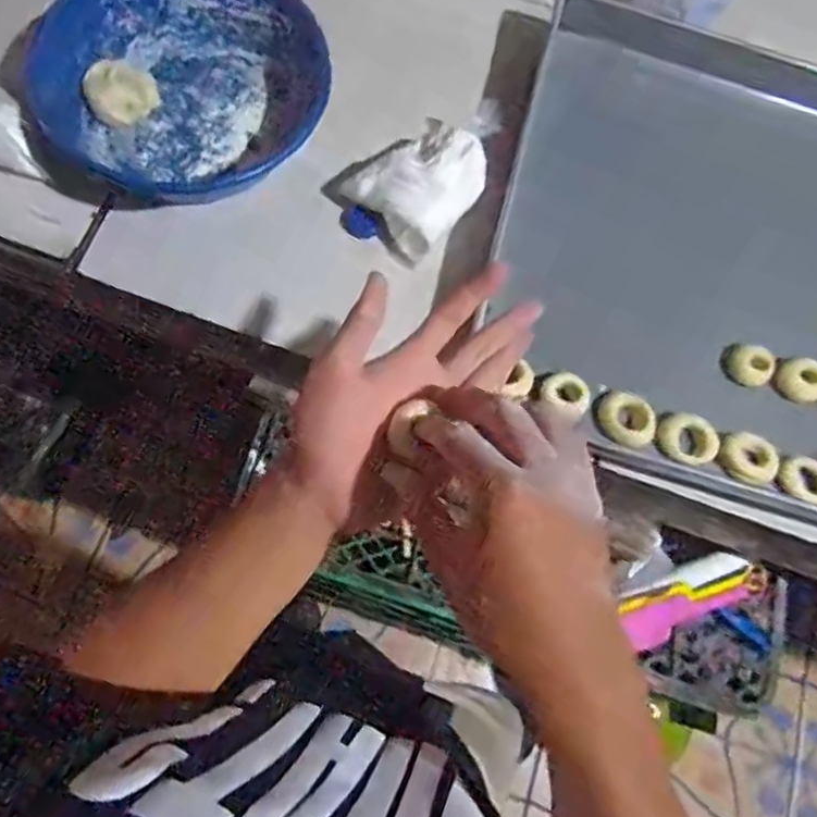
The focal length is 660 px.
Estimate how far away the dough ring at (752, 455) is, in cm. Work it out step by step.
Edge pixels: (719, 447), (778, 469)
Actual size: about 5.5 cm
Size in pixels = sqrt((778 - 719)^2 + (469 - 447)^2) = 63 px
Depth = focal length * actual size / size in pixels = 660 * 5.5 / 63 = 57.6 cm
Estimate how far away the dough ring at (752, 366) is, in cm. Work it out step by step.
Edge pixels: (720, 364), (776, 364)
Actual size: about 5.2 cm
Size in pixels = 776 - 720 = 56 px
Depth = focal length * actual size / size in pixels = 660 * 5.2 / 56 = 61.3 cm
